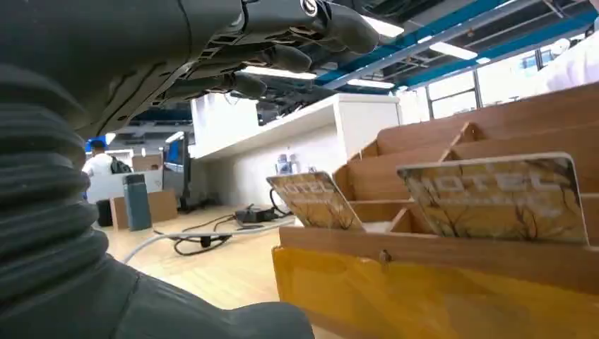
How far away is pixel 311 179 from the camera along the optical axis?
17.5 cm

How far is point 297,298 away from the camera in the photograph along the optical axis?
0.231 meters

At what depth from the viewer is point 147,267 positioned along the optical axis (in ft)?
1.526

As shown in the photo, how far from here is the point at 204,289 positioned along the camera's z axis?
345mm
